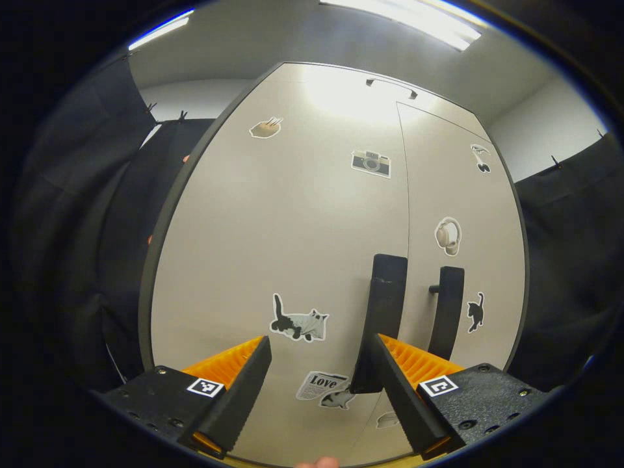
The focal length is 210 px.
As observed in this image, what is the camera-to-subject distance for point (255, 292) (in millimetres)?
174

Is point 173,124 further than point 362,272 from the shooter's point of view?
Yes

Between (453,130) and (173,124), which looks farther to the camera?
(173,124)

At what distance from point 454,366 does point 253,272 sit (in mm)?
176

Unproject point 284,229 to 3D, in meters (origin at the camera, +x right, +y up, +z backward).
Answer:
(-0.026, 0.005, -0.195)

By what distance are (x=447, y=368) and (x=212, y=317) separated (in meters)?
0.189

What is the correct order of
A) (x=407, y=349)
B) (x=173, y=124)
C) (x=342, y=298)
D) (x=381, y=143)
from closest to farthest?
(x=407, y=349)
(x=342, y=298)
(x=381, y=143)
(x=173, y=124)

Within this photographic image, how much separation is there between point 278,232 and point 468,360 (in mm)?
288

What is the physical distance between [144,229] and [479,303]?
0.991 m

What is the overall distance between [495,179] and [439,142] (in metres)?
0.131

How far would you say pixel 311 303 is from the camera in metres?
0.173

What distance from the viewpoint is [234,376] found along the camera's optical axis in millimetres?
81

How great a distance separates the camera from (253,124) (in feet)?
0.789

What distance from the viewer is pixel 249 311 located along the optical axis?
0.550ft

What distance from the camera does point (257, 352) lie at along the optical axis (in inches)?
4.46

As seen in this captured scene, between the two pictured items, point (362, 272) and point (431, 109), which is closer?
point (362, 272)

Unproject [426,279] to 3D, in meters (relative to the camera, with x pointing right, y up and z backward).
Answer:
(0.116, -0.052, -0.185)

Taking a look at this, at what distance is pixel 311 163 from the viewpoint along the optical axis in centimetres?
22.3

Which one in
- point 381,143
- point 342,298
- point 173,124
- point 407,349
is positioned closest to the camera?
point 407,349

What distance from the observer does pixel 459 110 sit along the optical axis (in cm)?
30.9

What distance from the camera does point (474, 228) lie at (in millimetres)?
209

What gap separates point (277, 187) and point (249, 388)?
200 mm

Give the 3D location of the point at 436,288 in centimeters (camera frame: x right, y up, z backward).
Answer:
(12.3, -6.1, -17.3)
